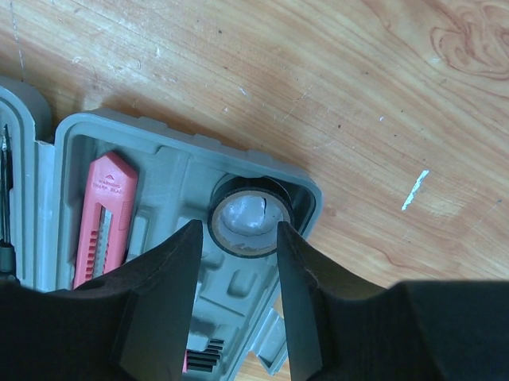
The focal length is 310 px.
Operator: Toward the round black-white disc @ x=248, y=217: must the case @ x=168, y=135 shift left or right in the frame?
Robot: Right
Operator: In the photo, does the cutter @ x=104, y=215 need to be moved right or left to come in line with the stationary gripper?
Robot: Right
